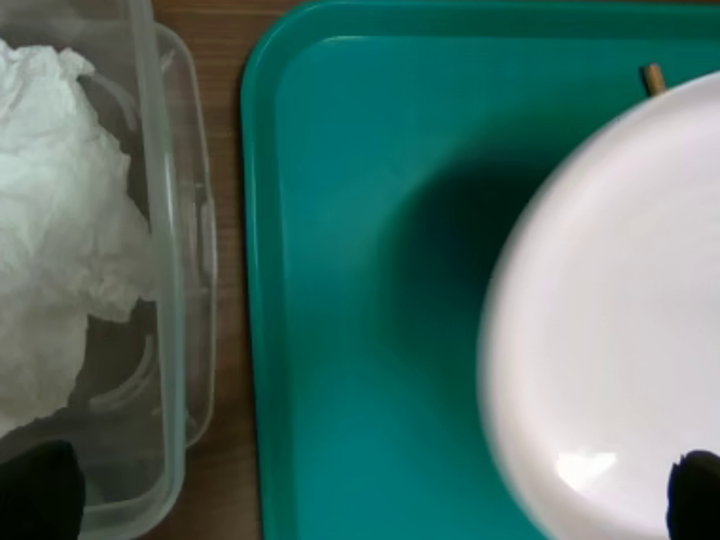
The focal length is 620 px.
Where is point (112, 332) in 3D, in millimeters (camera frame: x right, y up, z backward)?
(-107, -27, -271)

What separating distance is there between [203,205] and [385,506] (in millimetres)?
169

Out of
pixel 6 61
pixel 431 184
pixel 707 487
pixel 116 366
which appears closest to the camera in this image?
pixel 707 487

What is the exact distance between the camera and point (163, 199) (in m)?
0.183

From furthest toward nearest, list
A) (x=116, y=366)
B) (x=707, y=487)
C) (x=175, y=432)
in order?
(x=116, y=366)
(x=175, y=432)
(x=707, y=487)

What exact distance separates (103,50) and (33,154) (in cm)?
5.4

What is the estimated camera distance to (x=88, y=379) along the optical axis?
270mm

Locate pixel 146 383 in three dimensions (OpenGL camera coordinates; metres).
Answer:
(-0.093, -0.050, -0.274)

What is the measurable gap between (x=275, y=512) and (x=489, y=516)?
0.355 feet

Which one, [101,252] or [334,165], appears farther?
[334,165]

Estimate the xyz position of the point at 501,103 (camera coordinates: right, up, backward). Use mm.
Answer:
(71, 84, -305)

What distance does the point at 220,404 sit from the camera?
290 millimetres

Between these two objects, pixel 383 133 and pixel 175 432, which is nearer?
pixel 175 432

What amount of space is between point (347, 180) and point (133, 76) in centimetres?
10.4

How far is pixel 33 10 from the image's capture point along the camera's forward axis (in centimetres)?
23.9

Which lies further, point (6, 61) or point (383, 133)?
point (383, 133)

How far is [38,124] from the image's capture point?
23.9cm

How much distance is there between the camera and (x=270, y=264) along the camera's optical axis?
286mm

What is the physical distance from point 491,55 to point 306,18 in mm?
94

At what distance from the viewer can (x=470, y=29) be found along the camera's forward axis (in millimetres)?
299

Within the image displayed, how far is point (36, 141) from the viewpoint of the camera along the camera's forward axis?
24.1 centimetres

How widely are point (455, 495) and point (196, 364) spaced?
14.3 centimetres

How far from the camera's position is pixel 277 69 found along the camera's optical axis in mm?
283
